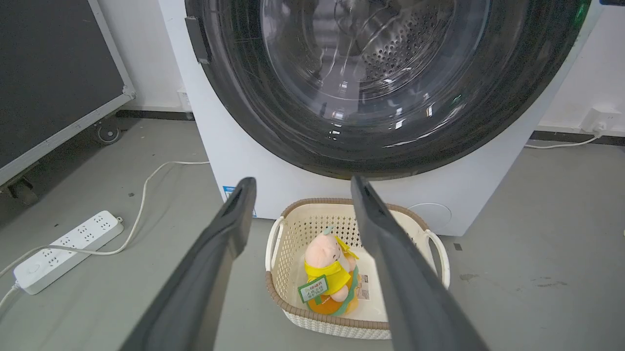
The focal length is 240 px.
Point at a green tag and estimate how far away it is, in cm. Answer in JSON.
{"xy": [311, 290], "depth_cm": 39.7}
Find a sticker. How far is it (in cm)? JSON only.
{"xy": [365, 296], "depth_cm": 50.5}
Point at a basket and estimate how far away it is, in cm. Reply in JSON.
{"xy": [315, 213], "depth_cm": 53.5}
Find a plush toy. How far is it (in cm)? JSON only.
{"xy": [330, 259], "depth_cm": 42.2}
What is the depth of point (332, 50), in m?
0.388
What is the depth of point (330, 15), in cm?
35.5
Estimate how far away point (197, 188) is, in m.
0.792
